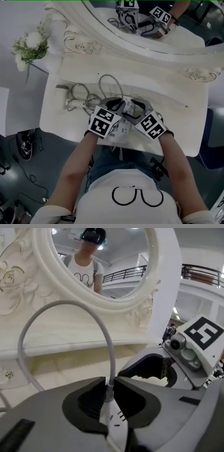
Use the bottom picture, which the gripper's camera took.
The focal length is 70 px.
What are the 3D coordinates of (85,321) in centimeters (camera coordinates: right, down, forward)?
(-7.8, -5.8, 21.4)

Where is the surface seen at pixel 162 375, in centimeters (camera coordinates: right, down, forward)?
(11.9, 8.5, 14.8)

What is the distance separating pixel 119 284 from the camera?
11.601 ft

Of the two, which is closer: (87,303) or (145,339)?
(87,303)

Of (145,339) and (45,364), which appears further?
(145,339)

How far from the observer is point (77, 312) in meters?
0.19

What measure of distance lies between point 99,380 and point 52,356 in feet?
0.57

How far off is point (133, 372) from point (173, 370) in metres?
0.08

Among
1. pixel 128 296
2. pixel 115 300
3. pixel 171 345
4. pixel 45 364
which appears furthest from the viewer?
pixel 128 296

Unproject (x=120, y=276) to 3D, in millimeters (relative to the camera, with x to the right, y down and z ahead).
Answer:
(532, -3721, 3520)

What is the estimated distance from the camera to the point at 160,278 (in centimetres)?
30.1

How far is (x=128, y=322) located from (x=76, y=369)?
285mm

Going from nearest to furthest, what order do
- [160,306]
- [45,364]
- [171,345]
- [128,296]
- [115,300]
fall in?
[171,345]
[45,364]
[115,300]
[128,296]
[160,306]

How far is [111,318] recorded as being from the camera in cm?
27.0

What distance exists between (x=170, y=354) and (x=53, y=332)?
0.23 meters

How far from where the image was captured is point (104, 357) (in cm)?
25.8

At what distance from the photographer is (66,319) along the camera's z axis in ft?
0.58

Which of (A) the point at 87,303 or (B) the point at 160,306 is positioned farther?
(B) the point at 160,306

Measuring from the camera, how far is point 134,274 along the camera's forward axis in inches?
120.13

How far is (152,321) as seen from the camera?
0.48 meters

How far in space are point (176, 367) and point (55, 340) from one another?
203 millimetres

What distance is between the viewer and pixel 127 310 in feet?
0.93

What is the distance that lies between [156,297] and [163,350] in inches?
16.56
